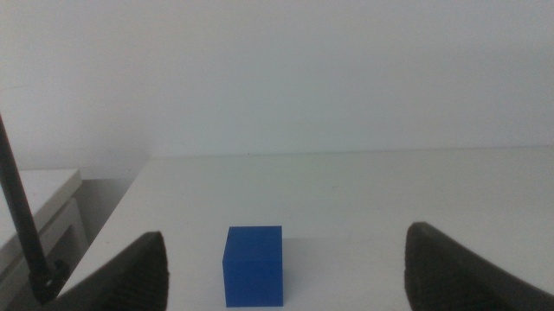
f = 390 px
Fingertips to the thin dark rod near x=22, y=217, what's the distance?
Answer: 0.396 meters
